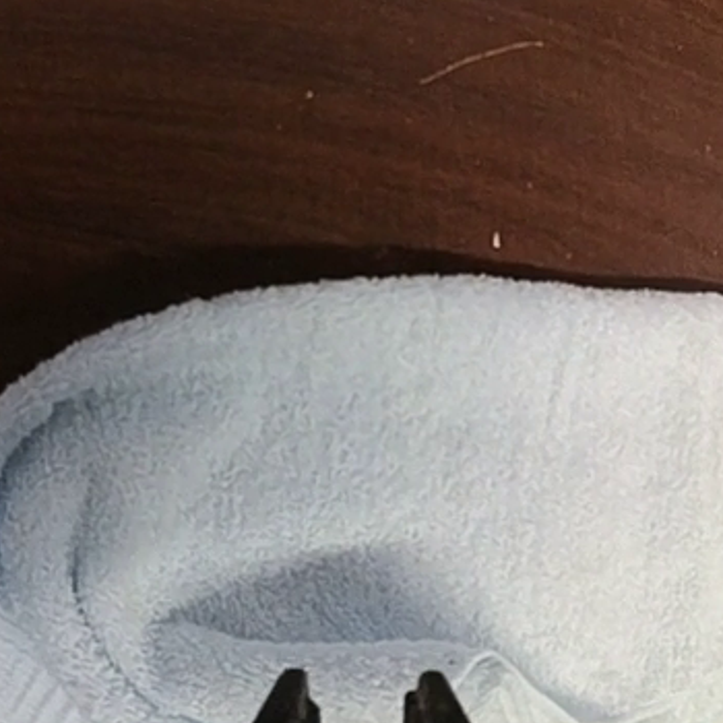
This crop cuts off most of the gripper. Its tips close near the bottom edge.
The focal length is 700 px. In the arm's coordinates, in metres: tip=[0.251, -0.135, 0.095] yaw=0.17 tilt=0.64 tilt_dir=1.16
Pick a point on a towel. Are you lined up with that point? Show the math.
Towel: at (629, 511)
Where the gripper would land if it went straight down: (242, 583)
Offset right in the picture: about 0.130 m
Offset up in the picture: about 0.010 m
Picture right, in the arm's axes = (cos(yaw), sin(yaw)) = (cos(0.17), sin(0.17)) = (0.986, 0.169)
Picture up, in the arm's axes = (-sin(yaw), cos(yaw)) = (-0.169, 0.986)
Move = offset right * picture right + offset up * picture up = 0.130 * (0.986, 0.169) + 0.010 * (-0.169, 0.986) = (0.126, 0.032) m
Goal = tip + move = (0.251, -0.135) + (0.126, 0.032) = (0.377, -0.103) m
Distance to move = sqrt(0.126^2 + 0.032^2) = 0.130 m
Lined up (within 0.02 m)? 0.130 >= 0.02, so no
